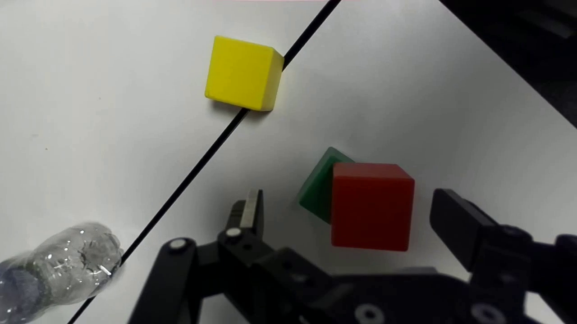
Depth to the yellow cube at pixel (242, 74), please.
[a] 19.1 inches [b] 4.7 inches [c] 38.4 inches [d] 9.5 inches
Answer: d
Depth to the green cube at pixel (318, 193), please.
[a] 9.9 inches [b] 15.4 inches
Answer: a
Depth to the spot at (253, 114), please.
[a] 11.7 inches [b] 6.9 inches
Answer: a
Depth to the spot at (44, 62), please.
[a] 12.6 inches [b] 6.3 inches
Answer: a
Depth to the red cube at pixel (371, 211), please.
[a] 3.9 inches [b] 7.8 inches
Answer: b
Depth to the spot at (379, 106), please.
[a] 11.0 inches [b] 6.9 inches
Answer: a
